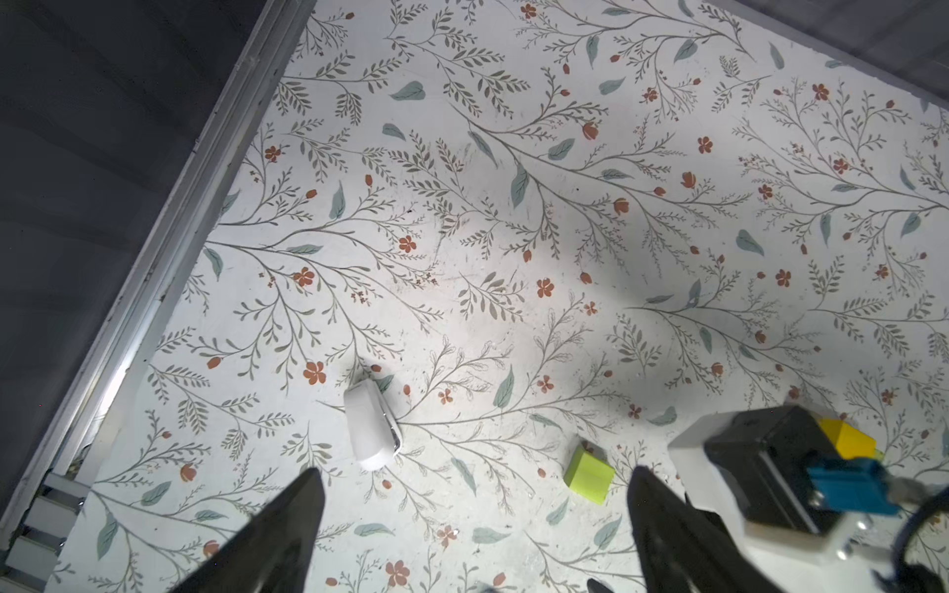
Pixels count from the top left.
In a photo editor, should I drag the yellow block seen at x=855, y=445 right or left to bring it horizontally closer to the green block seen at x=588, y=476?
Left.
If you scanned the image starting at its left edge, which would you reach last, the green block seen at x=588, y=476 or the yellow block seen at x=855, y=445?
The yellow block.
